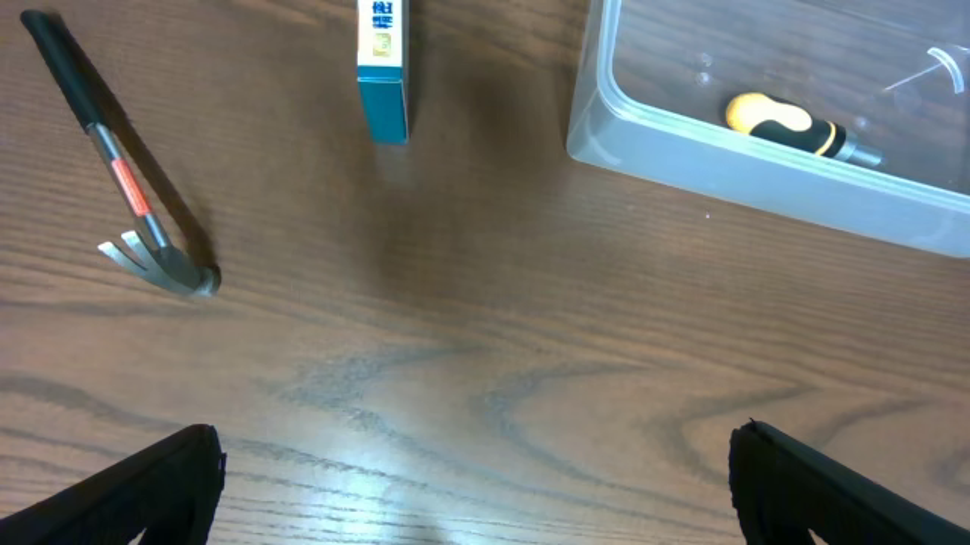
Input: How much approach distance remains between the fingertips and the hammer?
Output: 14.4 centimeters
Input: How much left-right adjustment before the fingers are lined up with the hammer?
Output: left 15.8 centimeters
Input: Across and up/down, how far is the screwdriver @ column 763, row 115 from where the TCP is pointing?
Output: right 16.7 centimeters, up 2.7 centimeters
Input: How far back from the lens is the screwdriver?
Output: 29.7 centimeters
